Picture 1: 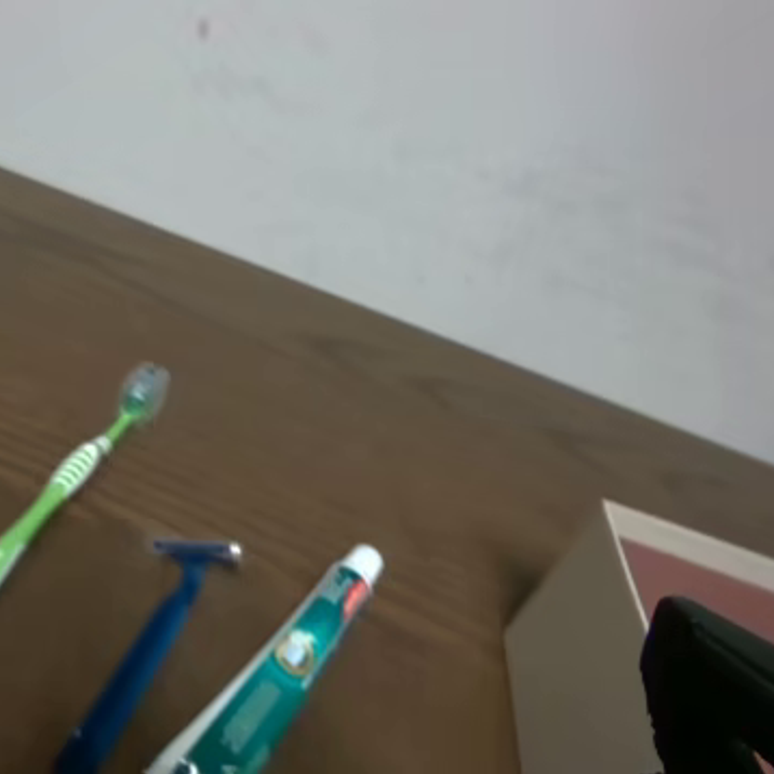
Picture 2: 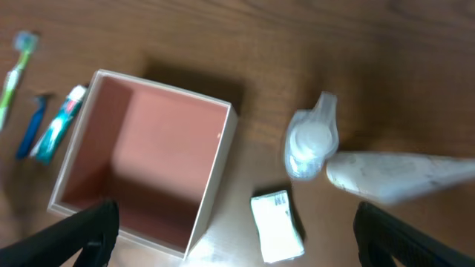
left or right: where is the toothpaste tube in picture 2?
left
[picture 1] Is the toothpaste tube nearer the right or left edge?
left
